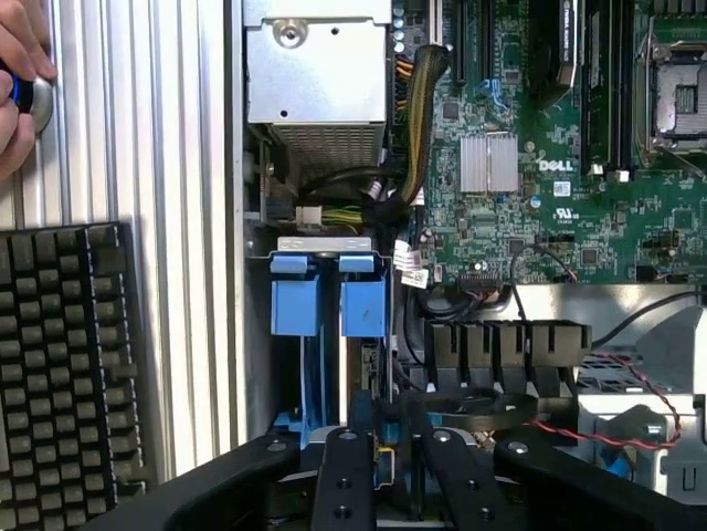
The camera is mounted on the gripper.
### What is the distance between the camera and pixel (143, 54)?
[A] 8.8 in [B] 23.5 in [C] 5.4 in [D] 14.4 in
D

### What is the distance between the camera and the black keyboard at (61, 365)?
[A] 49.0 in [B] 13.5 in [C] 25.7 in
B

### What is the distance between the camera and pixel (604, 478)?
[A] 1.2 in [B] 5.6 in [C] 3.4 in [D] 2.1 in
C

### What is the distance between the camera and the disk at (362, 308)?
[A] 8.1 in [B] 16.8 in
A

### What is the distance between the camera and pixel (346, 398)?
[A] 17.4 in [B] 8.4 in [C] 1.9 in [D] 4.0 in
B

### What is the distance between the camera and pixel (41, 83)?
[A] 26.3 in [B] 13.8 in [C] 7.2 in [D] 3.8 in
B

